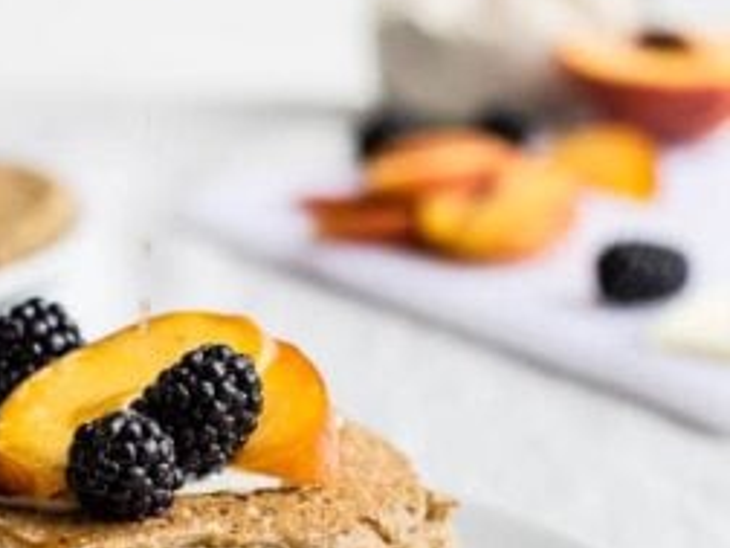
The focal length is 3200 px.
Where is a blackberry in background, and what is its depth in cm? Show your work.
Pixel: (641, 271)
Endpoints: (598, 276), (687, 268)
Size in the image = √((687 - 598)² + (276 - 268)²) = 89 px
Real size ≈ 2.6 cm
Distance from the camera = focal length × real size / size in the image = 3200 × 2.6 / 89 = 93.5 cm
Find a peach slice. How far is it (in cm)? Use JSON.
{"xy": [97, 392], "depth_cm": 63.6}
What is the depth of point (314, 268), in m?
0.997
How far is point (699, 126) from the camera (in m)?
1.144
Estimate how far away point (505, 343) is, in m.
0.930
